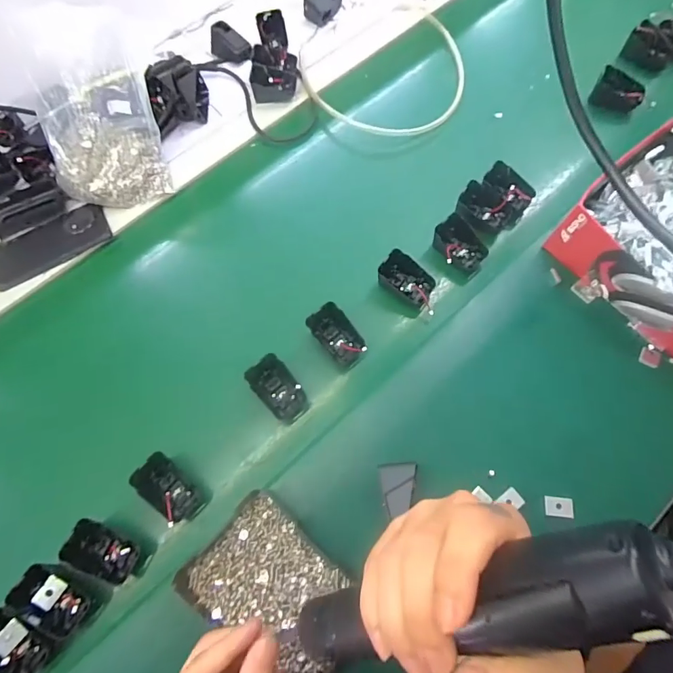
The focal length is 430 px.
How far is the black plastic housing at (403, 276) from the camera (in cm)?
53.7
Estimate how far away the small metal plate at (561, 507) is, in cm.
45.1
